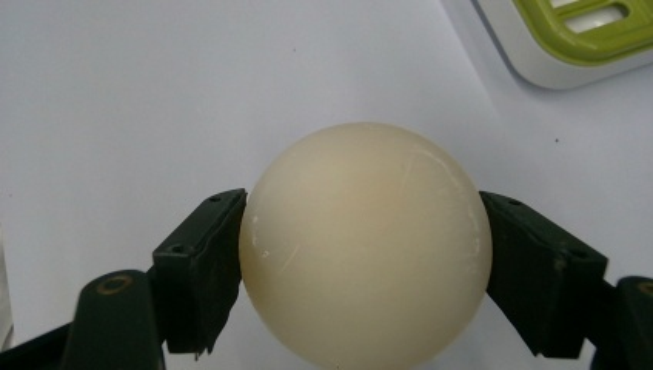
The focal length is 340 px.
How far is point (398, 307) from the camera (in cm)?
7.6
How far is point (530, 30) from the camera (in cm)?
14.1
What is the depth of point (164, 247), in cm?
6.6
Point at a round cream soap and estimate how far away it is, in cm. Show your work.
Position in the image: (365, 241)
Opposite edges: (241, 246), (490, 246)
Apparent size = 490 − 241 = 249 px
Actual size ≈ 6.1 cm
Distance = focal length × actual size ÷ apparent size = 340 × 6.1 ÷ 249 = 8.3 cm
